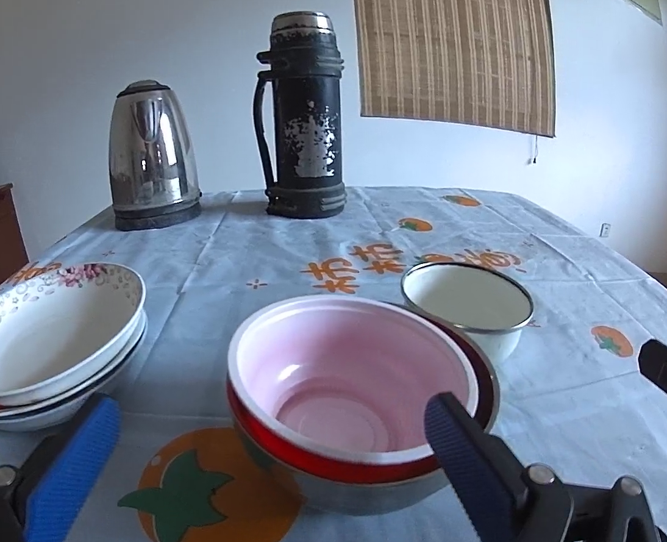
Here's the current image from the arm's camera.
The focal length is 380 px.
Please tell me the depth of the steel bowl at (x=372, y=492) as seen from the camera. The steel bowl at (x=372, y=492) is at a depth of 0.11 m.
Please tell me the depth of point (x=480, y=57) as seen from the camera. Point (x=480, y=57) is at a depth of 1.65 m.
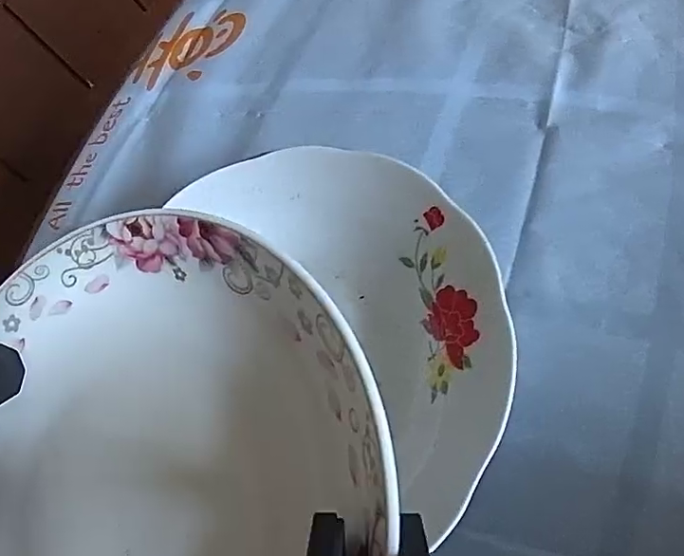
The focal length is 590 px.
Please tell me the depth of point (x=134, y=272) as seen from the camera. Point (x=134, y=272) is at a depth of 0.17 m.
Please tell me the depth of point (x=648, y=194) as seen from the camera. Point (x=648, y=194) is at a depth of 0.20 m.
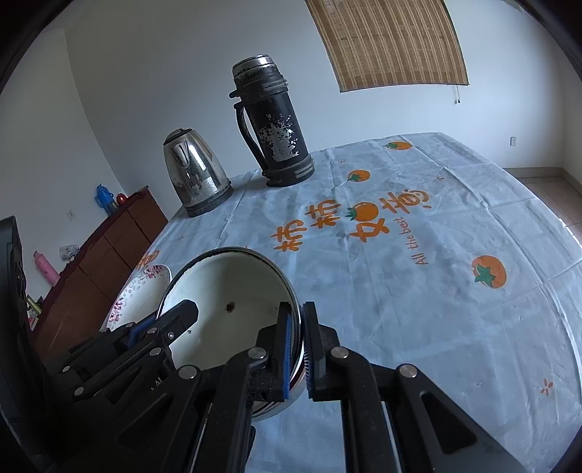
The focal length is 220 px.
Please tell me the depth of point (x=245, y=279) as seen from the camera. Point (x=245, y=279) is at a depth of 0.15 m.
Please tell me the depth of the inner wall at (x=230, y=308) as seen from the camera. The inner wall at (x=230, y=308) is at a depth of 0.16 m.
